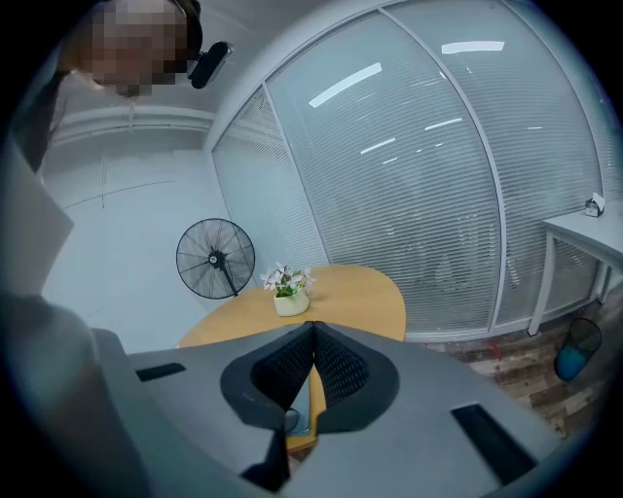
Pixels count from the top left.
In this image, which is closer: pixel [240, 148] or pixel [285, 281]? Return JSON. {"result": "pixel [285, 281]"}
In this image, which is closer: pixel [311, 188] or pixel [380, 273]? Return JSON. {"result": "pixel [380, 273]"}
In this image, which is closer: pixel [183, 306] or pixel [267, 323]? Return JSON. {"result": "pixel [267, 323]"}
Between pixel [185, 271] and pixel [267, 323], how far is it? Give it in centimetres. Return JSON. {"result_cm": 115.1}
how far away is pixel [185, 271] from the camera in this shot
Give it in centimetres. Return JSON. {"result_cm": 107.8}
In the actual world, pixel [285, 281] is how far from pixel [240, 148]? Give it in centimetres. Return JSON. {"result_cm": 145.9}
